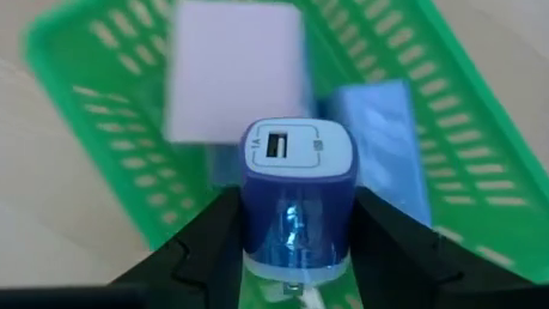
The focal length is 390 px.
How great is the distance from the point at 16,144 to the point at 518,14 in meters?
0.240

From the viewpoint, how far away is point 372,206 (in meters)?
0.093

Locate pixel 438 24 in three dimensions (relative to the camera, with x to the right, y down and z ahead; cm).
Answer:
(5.2, -4.1, 12.3)

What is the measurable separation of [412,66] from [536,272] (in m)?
0.078

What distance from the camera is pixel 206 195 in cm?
15.8

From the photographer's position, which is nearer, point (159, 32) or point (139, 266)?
point (139, 266)

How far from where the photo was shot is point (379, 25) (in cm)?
13.8

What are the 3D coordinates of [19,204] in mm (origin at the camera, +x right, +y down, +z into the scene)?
(-108, 21, 161)

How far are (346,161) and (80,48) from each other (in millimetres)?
89

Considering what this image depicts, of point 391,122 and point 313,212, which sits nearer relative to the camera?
point 313,212

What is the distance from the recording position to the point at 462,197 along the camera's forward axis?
0.150 m

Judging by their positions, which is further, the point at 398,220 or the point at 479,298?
the point at 398,220

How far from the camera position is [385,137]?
0.126 meters

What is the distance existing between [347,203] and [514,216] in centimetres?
8.0

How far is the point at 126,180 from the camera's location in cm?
11.5

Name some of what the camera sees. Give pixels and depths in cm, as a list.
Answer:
- basket (456, 167): 14.6 cm
- blue plug-in charger (294, 204): 9.1 cm

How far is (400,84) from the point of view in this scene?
0.434 feet

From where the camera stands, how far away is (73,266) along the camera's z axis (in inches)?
6.42
